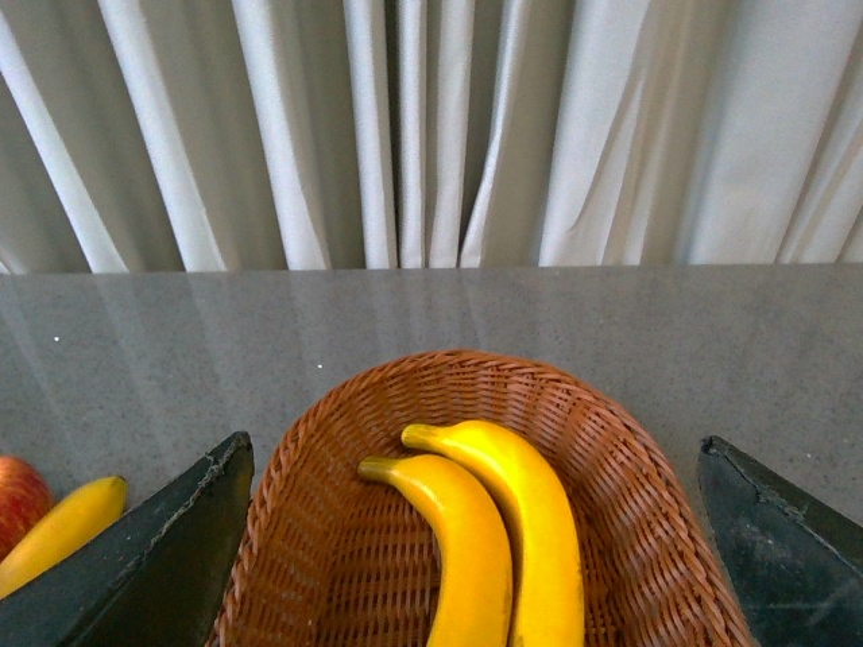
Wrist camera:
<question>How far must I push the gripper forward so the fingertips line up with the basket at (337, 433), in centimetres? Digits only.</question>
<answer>20.4</answer>
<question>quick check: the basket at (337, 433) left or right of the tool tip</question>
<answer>left</answer>
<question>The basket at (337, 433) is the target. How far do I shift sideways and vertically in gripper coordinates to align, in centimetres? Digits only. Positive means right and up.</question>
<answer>-7.2, -17.4</answer>
